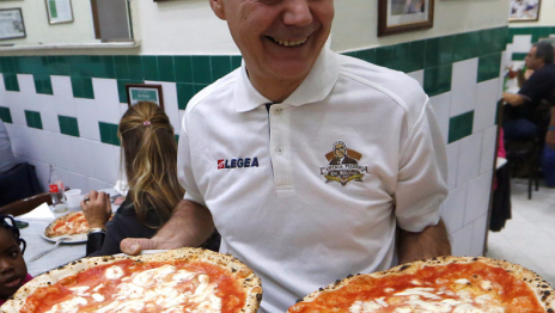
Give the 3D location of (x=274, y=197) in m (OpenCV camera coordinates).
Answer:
(-0.01, 0.10, 1.20)

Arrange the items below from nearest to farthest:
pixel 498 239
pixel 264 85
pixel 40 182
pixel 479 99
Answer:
pixel 264 85, pixel 479 99, pixel 40 182, pixel 498 239

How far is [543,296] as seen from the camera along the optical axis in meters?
1.05

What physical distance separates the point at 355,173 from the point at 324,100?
0.18 m

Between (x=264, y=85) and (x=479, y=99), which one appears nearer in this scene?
(x=264, y=85)

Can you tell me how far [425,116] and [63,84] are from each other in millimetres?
2445

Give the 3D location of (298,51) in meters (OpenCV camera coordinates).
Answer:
(0.04, -0.22, 1.07)

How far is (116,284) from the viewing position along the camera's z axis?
1250mm

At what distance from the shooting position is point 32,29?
3.08 m

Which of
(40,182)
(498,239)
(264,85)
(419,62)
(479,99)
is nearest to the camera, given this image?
(264,85)

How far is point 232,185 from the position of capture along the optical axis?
1.25m

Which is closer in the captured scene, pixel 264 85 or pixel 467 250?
pixel 264 85

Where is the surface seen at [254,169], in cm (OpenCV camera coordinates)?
(-6, 3, 121)

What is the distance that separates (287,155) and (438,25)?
1.47m

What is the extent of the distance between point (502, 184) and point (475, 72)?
0.98 metres

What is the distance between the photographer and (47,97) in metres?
3.11

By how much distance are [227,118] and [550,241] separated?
376cm

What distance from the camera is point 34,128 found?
3.31 m

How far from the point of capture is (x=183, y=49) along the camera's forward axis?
2.20 m

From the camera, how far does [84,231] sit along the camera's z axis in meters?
2.26

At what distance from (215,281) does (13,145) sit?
3.08m

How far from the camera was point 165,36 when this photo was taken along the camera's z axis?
7.42ft
